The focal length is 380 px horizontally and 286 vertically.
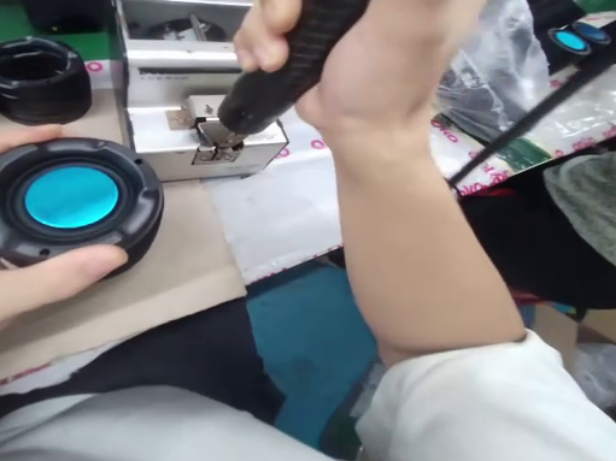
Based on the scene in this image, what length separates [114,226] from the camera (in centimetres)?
16.4

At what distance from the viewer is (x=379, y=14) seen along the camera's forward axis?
96 millimetres

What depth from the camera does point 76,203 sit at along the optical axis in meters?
0.163

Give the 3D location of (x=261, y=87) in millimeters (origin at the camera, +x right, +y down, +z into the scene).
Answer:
(-22, -94, 172)

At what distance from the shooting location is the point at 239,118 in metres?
0.196

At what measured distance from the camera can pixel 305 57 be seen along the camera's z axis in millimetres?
138

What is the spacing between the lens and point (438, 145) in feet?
1.630

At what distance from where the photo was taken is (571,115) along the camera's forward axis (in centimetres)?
61.3

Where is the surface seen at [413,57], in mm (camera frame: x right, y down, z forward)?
(34, -70, 109)

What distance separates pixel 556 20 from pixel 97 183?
0.672 m

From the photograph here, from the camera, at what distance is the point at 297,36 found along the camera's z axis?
0.130 meters

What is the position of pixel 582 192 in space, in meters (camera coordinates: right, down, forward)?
(0.476, -0.098, 0.746)

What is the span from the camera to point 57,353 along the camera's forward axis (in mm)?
273
